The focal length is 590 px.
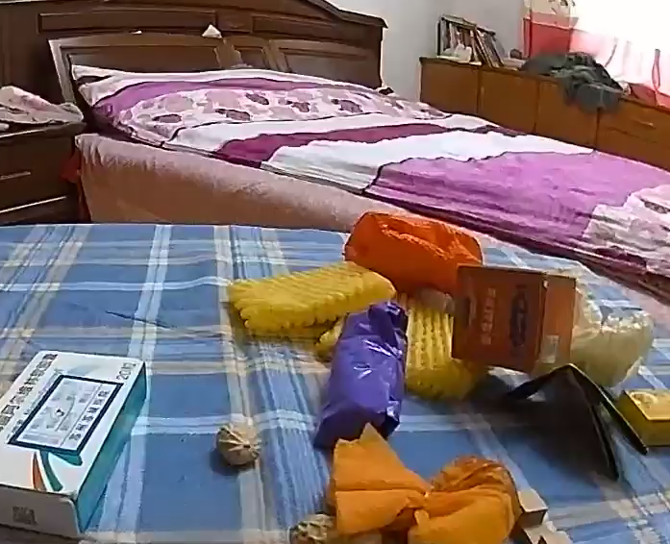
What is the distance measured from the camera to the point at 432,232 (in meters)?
0.352

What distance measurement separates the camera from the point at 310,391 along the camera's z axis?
10.44 inches

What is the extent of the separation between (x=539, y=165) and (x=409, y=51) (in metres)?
2.192

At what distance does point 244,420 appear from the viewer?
0.237m

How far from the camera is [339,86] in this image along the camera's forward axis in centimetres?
254.3

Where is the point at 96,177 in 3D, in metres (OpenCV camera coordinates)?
(-0.666, -0.289, 1.591)

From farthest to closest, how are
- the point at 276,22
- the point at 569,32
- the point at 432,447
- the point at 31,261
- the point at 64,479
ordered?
the point at 569,32 > the point at 276,22 > the point at 31,261 > the point at 432,447 > the point at 64,479

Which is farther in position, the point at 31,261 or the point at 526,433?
the point at 31,261

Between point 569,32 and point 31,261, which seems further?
point 569,32

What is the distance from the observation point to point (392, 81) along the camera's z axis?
11.181ft

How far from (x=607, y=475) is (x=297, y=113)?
190.1 centimetres

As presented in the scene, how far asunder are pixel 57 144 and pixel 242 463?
65.24 inches

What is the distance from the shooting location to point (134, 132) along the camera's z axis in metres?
1.646

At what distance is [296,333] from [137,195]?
50.94 inches

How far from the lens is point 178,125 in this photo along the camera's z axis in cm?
163.0

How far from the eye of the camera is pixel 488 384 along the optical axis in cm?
29.5

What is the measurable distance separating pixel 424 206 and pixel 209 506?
2.973 feet

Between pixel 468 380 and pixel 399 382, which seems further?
pixel 468 380

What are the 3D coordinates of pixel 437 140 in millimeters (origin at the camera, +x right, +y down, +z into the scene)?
(324, -398, 1756)

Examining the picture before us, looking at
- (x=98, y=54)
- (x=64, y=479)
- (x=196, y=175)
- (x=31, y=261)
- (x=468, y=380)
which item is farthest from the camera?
(x=98, y=54)

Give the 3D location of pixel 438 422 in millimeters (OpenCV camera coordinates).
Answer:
(48, 64, 255)

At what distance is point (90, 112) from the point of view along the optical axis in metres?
1.760

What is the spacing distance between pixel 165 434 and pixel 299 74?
8.680 ft
